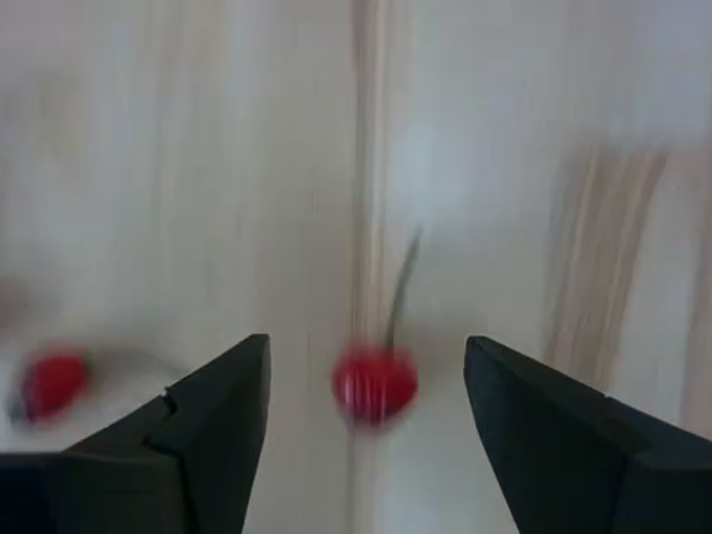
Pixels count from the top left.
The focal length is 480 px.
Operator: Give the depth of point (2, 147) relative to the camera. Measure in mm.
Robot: 136 millimeters
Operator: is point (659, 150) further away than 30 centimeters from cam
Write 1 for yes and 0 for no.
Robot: 0
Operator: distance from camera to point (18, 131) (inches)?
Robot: 5.4 inches
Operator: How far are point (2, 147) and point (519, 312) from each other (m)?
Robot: 0.163 meters
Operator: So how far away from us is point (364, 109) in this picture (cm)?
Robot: 14.1 centimeters
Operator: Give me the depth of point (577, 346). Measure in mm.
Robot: 150 millimeters
